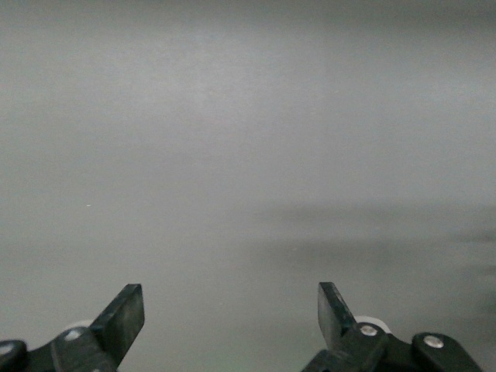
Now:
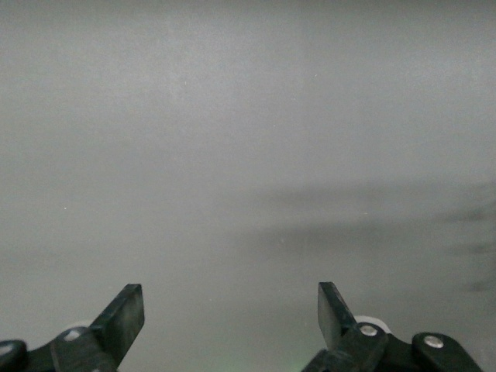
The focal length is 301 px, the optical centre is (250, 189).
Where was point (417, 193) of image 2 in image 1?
[430, 211]
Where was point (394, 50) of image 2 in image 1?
[413, 71]
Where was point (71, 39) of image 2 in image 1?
[108, 48]
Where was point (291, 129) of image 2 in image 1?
[309, 142]
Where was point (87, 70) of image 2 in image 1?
[120, 77]
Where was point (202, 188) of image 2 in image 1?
[220, 194]
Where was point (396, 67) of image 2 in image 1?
[414, 87]
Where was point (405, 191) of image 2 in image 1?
[418, 208]
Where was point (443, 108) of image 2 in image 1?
[459, 129]
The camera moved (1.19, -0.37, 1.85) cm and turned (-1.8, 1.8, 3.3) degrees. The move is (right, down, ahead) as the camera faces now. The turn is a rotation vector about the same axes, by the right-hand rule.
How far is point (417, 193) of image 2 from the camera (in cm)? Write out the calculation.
Same point in image 1: (430, 211)
Lens distortion: small
With the camera's turn undone = (430, 211) rotated by (1.8, -1.8, -3.3) degrees = (418, 191)
Parallax in y = 191 - 193 = -2 px, too small to triangulate
Depth ≈ 53.4 cm
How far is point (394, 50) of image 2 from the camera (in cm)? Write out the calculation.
Same point in image 1: (413, 71)
Lens distortion: small
With the camera's turn undone = (413, 71) rotated by (1.8, -1.8, -3.3) degrees = (396, 53)
Parallax in y = 53 - 50 = 3 px, too small to triangulate
Depth ≈ 48.1 cm
